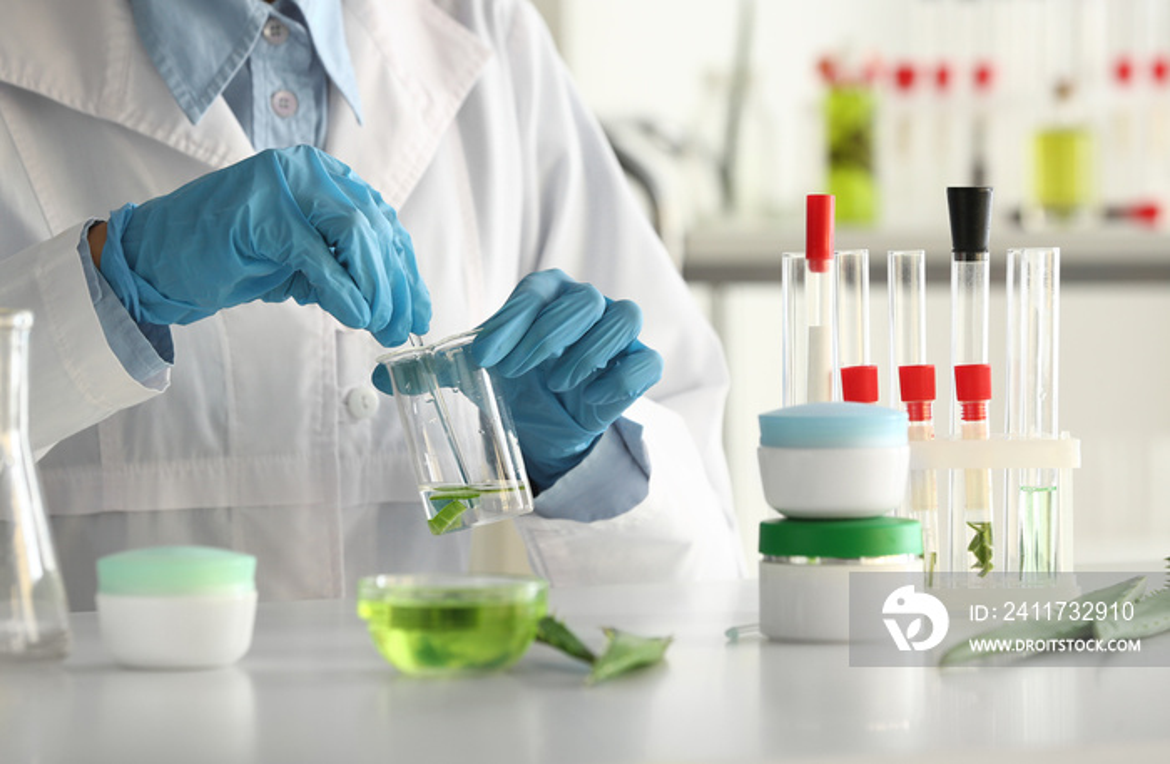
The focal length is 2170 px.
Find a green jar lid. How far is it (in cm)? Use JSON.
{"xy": [841, 537], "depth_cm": 80.5}
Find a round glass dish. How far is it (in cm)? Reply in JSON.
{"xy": [452, 621], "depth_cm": 74.9}
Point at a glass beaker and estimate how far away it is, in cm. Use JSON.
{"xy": [458, 435], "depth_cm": 90.6}
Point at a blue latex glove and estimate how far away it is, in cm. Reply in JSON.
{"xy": [269, 246], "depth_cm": 97.0}
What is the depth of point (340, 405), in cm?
117.5
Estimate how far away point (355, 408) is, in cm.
116.9
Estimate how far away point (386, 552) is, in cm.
119.9
